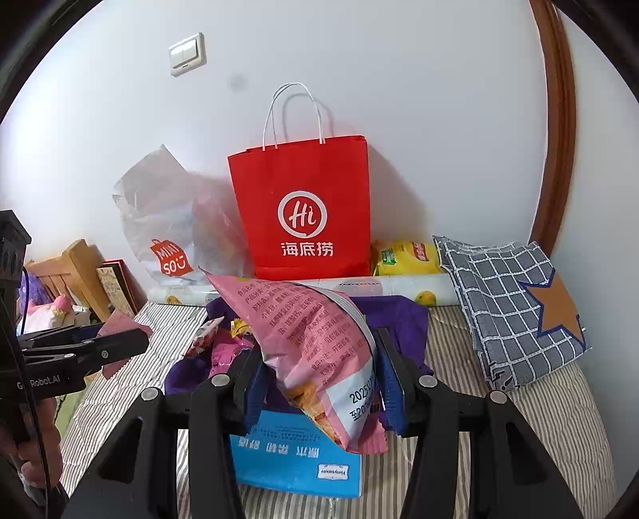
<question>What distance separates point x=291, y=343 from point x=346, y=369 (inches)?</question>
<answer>0.8 inches</answer>
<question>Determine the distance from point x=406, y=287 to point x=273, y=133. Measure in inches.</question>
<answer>14.7 inches</answer>
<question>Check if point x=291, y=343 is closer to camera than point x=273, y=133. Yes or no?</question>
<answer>yes</answer>
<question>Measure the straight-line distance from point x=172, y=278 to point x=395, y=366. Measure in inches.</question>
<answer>20.0 inches</answer>
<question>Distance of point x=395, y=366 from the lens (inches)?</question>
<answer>3.2 inches</answer>
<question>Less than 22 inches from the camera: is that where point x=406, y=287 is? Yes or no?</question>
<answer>yes</answer>
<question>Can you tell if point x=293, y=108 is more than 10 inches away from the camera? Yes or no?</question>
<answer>yes</answer>
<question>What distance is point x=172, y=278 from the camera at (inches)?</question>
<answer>17.7 inches</answer>
